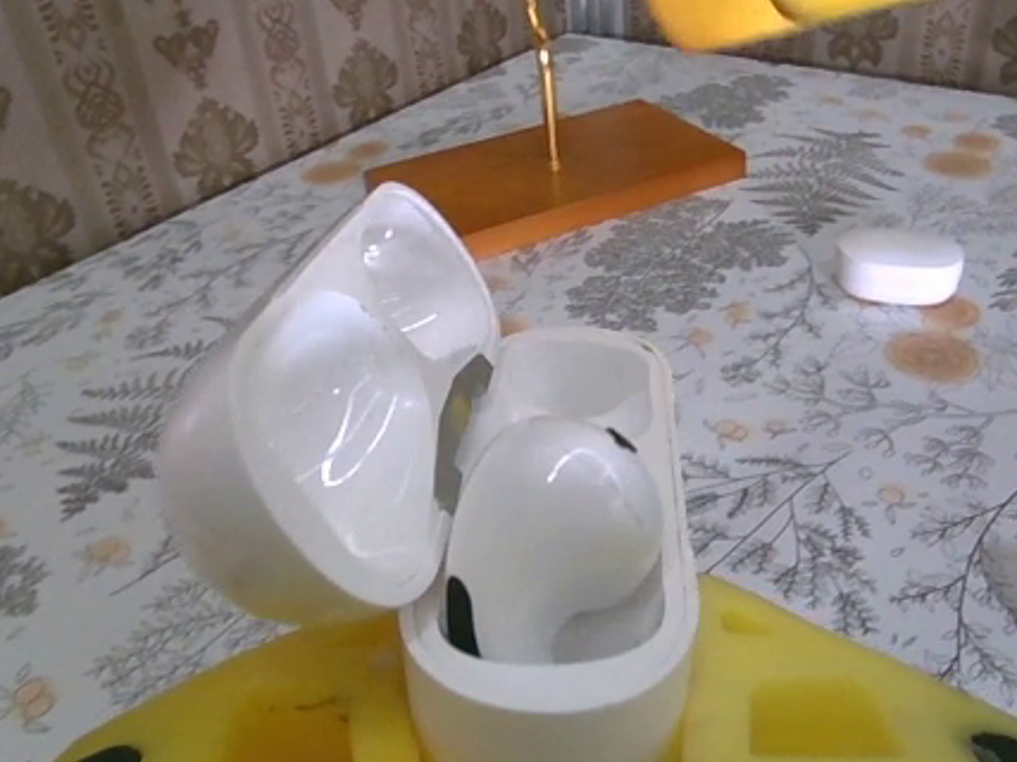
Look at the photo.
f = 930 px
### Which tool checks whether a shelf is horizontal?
A spirit level

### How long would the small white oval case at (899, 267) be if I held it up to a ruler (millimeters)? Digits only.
56

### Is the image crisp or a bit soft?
A bit soft

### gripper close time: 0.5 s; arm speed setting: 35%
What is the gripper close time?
0.5 s

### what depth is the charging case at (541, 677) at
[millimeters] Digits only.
59

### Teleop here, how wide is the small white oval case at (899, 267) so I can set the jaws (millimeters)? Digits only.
38

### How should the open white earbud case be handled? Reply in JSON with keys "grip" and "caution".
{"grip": "hold the lower body gently", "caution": "avoid straining the open lid or tipping out the earbud"}

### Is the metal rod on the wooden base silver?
No, it's gold-coloured

